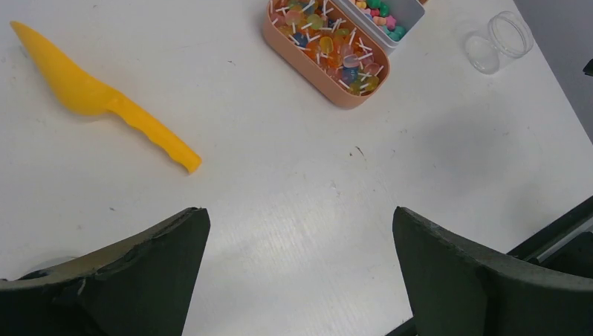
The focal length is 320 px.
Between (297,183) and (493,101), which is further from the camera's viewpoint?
(493,101)

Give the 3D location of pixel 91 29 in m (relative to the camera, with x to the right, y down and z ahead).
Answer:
(-0.254, -0.172, 0.403)

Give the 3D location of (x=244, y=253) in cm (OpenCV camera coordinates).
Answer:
(-6.3, 10.2, 38.5)

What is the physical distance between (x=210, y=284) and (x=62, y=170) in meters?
0.206

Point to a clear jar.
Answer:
(481, 53)

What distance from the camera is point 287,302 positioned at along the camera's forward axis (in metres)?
0.384

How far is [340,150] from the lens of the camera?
18.00 inches

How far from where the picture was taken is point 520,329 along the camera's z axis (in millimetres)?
60

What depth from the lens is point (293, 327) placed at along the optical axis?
1.242 feet

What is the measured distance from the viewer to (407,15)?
20.18 inches

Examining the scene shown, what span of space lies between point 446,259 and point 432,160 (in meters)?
0.441

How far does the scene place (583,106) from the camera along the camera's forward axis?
645mm

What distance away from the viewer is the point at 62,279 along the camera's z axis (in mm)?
67

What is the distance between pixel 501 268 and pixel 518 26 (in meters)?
0.755

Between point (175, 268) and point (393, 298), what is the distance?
379 mm

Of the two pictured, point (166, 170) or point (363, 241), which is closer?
point (166, 170)

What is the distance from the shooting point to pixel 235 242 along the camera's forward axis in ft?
1.265

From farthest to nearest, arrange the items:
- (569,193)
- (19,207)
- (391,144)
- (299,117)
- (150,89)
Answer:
(569,193) > (391,144) > (299,117) > (150,89) > (19,207)
